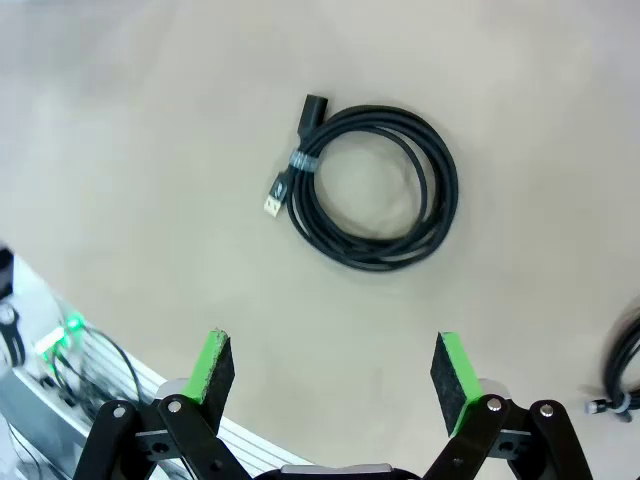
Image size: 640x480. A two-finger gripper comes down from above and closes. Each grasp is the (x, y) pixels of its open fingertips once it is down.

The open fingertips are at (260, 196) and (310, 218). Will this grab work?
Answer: No

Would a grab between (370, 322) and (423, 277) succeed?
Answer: No

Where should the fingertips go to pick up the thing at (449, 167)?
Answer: [[281, 144], [333, 167]]

